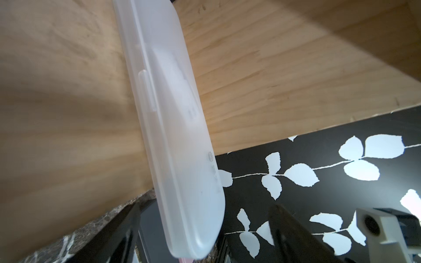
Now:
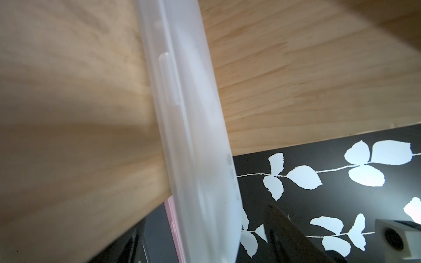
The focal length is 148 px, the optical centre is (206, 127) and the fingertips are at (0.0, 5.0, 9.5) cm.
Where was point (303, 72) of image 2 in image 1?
[274, 76]
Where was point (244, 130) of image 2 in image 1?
[227, 130]
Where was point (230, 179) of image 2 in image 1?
[210, 174]
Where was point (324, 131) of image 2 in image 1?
[295, 128]
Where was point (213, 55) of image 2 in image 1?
[195, 65]
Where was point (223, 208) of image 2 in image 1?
[203, 200]
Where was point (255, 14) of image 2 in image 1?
[231, 26]
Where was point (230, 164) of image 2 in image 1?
[211, 161]
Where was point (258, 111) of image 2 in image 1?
[238, 113]
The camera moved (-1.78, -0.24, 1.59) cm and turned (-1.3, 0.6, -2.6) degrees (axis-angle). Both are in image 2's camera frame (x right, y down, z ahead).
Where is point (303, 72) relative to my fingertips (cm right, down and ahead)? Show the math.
Match in image 1: (274, 76)
Lens distortion: small
With the camera's turn undone = (274, 76) rotated by (1.3, -0.6, 2.6) degrees = (275, 76)
Shift in x = 275 - 303 = -28 px
Pixels from centre = 275 - 206 = 69 px
Depth = (focal length × move right - pixels from centre × move ahead) / shift = (148 × (-1.78) - 69 × 1.59) / (-28) = (-263.44 - 109.71) / (-28) = -373.15 / (-28) = 13.3 cm
Right of the camera ≈ 8.7 cm
Down from the camera ≈ -4.7 cm
From the fingertips = (right, down, depth) - fingertips = (8.7, -4.7, 13.3) - (0.0, 5.0, 9.5) = (8.7, -9.7, 3.8) cm
Would the fingertips close on that exact spot? no
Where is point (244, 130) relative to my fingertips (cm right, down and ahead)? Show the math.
Match in image 1: (227, 130)
Lens distortion: small
With the camera's turn undone = (227, 130) rotated by (1.3, -0.6, 2.6) degrees = (225, 128)
Shift in x = 225 - 244 = -19 px
Pixels from centre = 225 - 206 = 19 px
Depth = (focal length × move right - pixels from centre × move ahead) / shift = (148 × (-1.78) - 19 × 1.59) / (-19) = (-263.44 - 30.21) / (-19) = -293.65 / (-19) = 15.5 cm
Right of the camera = (x - centre x) × depth / focal length = (244 - 206) × 15.5 / 148 = 4.0 cm
Down from the camera = (y - centre y) × depth / focal length = (130 - 127) × 15.5 / 148 = 0.3 cm
From the fingertips = (right, down, depth) - fingertips = (4.0, 0.3, 15.5) - (0.0, 5.0, 9.5) = (4.0, -4.7, 6.0) cm
Would the fingertips close on that exact spot? no
